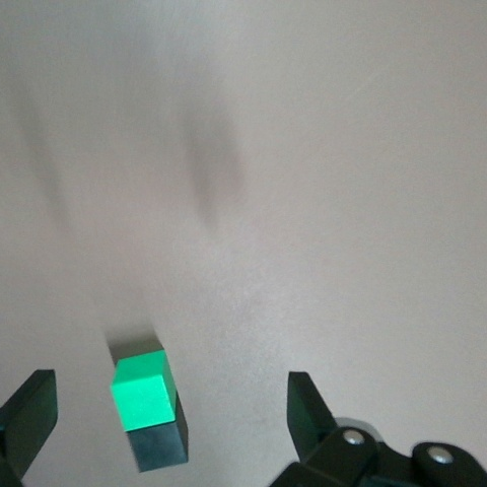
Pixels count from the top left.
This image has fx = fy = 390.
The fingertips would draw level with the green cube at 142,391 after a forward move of 70mm.
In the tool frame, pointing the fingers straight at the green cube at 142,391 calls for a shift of 23mm to the left and 31mm down.
